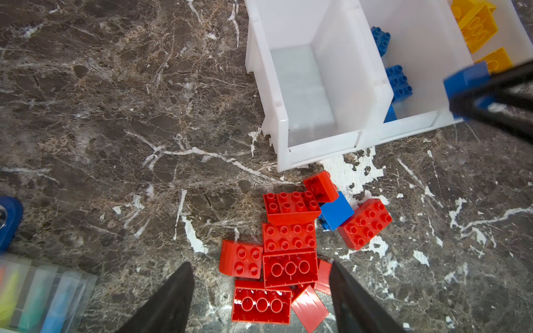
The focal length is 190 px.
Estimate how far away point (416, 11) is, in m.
0.249
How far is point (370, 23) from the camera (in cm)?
28.0
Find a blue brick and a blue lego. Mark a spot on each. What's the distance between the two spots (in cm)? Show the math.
Blue brick: pixel (402, 89), depth ≈ 27.3 cm
Blue lego: pixel (337, 211), depth ≈ 23.6 cm
Offset in the image plane ≈ 19.4 cm
Depth offset = 27.3 − 23.6 = 3.7 cm
Distance = √(offset in the image plane² + depth offset²) = √(19.4² + 3.7²) = 19.7 cm
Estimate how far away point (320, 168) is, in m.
0.259
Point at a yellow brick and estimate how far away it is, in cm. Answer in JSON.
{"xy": [478, 27], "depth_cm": 25.8}
